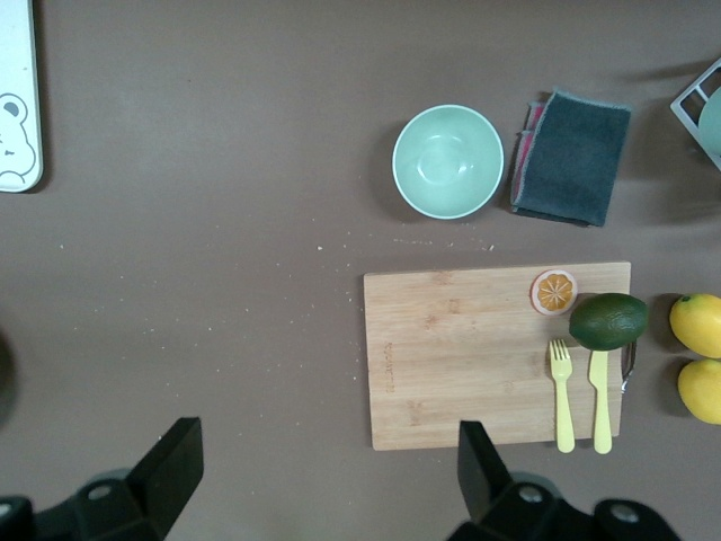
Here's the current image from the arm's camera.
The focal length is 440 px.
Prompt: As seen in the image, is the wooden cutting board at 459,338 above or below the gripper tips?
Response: The wooden cutting board at 459,338 appears above the gripper tips in the image.

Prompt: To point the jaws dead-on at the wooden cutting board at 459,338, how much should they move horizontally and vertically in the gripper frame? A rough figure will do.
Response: You'd move 13 centimeters to the right and 7 centimeters down.

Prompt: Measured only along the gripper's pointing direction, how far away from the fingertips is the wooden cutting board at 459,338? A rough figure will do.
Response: 37 centimeters more.

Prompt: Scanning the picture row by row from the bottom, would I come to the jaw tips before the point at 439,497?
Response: No.

